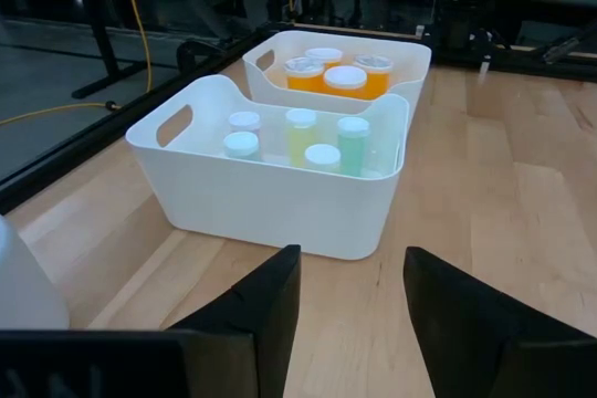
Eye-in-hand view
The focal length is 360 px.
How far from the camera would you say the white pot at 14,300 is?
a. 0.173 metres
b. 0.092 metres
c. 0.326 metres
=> a
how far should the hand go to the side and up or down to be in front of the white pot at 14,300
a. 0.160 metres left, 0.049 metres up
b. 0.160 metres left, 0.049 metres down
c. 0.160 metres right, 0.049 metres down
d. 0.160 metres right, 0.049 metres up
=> b
